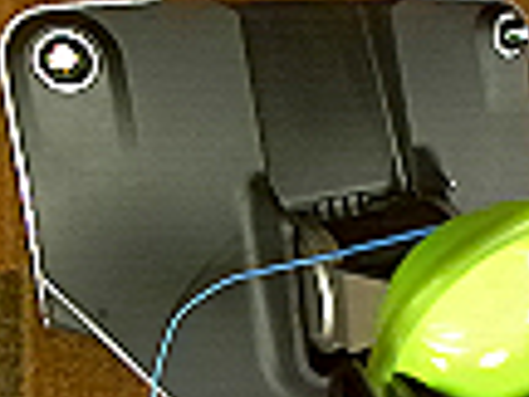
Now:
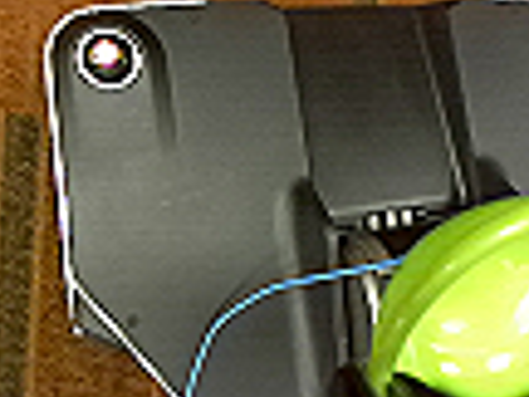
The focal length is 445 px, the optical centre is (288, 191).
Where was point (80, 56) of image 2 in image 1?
[36, 57]
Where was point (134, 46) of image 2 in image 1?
[90, 46]
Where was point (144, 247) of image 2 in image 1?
[109, 243]
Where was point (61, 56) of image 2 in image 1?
[16, 58]
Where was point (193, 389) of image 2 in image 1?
[160, 375]
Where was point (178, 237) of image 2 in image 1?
[142, 232]
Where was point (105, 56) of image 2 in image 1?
[61, 57]
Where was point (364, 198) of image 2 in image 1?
[315, 188]
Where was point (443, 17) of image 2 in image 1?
[386, 15]
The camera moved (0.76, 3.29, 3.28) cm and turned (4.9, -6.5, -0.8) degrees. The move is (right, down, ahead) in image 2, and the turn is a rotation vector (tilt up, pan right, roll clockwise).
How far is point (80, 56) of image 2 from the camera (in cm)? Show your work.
Same point in image 1: (36, 57)
Lens distortion: small
Corrected for the turn = (36, 57) rotated by (-4.9, 6.5, 0.8) degrees = (105, 101)
Parallax in y = 101 - 56 = 45 px
Pixels from centre = 101 - 191 = -90 px
Depth = (focal length * move down - pixels from centre * move ahead) / parallax = (445 * 3.29 - (-90) * 3.28) / 45 = (1464.05 - (-295.2)) / 45 = 1759.25 / 45 = 39.1 cm
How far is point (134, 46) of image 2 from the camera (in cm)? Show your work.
Same point in image 1: (90, 46)
Lens distortion: small
Corrected for the turn = (90, 46) rotated by (-4.9, 6.5, 0.8) degrees = (153, 90)
Parallax in y = 90 - 46 = 44 px
Pixels from centre = 90 - 191 = -101 px
Depth = (focal length * move down - pixels from centre * move ahead) / parallax = (445 * 3.29 - (-101) * 3.28) / 44 = (1464.05 - (-331.28)) / 44 = 1795.33 / 44 = 40.8 cm
